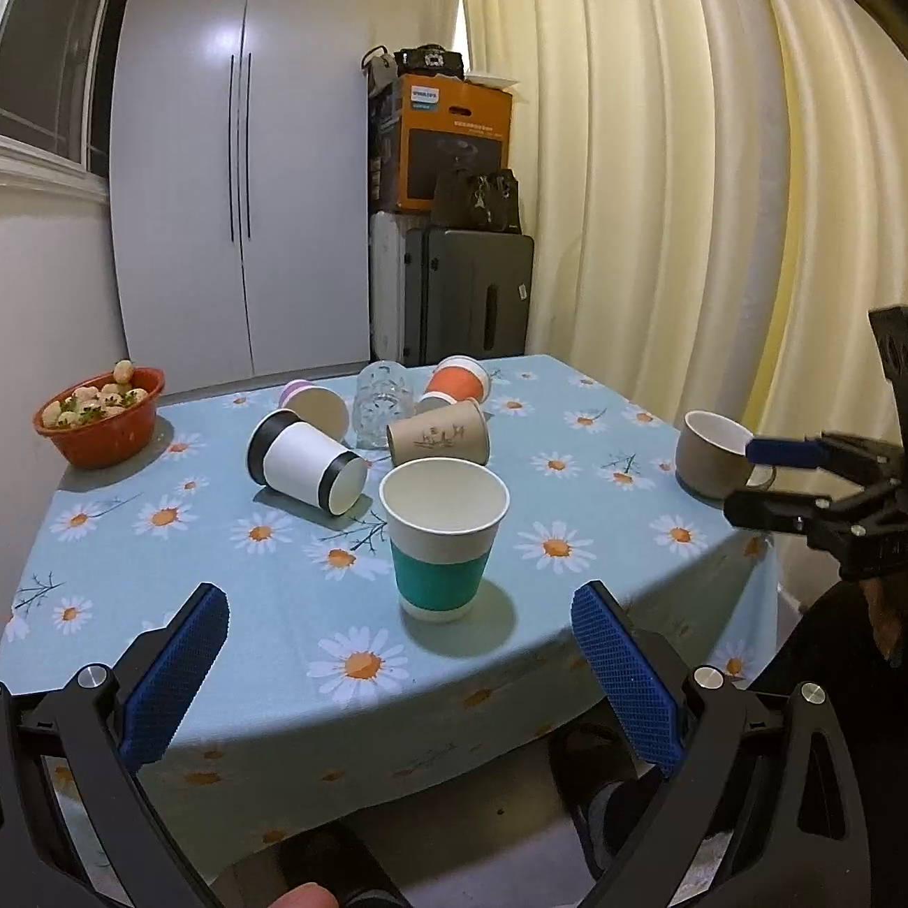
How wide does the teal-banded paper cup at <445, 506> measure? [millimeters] 63 millimeters
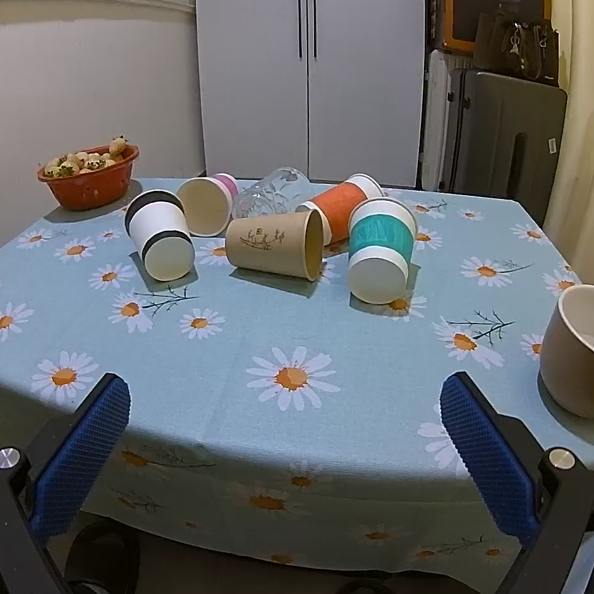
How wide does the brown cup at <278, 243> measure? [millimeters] 56 millimeters
